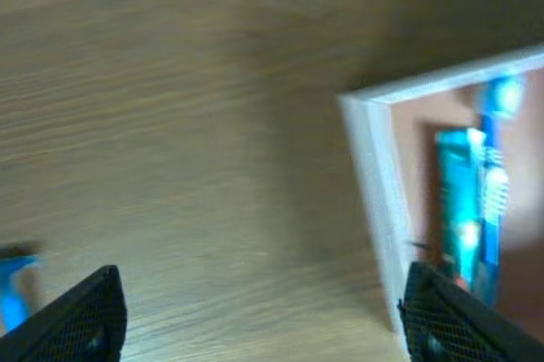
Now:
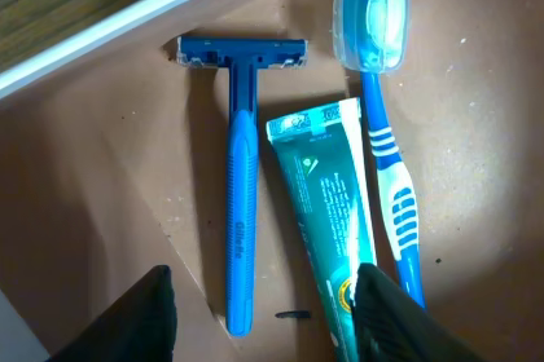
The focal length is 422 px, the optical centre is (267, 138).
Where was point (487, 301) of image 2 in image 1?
[528, 261]
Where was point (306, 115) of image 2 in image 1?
[456, 134]
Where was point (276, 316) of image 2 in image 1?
[411, 243]
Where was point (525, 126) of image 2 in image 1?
out of view
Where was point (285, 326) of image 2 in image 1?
[414, 250]
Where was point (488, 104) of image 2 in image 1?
out of view
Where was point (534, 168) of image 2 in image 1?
out of view
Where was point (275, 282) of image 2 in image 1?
[415, 223]
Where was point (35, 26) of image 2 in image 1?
[336, 64]
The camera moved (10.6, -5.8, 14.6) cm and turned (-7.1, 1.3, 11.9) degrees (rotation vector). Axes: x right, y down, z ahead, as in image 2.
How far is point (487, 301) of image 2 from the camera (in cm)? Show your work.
In image 1: (528, 261)
Lens distortion: small
Corrected for the turn = (528, 261) rotated by (7.1, -1.3, -11.9) degrees = (524, 152)
Parallax in y = 152 - 301 = -149 px
Pixels from centre = 152 - 138 = 14 px
Depth = (focal length · move down - pixels from centre · move ahead) / parallax = (422 · (-5.8) - 14 · 14.6) / (-149) = (-2447.6 - 204.4) / (-149) = -2652 / (-149) = 17.8 cm
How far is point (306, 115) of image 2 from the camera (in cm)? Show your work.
In image 1: (456, 134)
Lens distortion: small
Corrected for the turn = (456, 134) rotated by (7.1, -1.3, -11.9) degrees = (437, 44)
Parallax in x = 437 - 306 = 131 px
Pixels from centre = 437 - 267 = 170 px
Depth = (focal length · move right - pixels from centre · move ahead) / parallax = (422 · 10.6 - 170 · 14.6) / 131 = (4473.2 - 2482) / 131 = 1991.2 / 131 = 15.2 cm
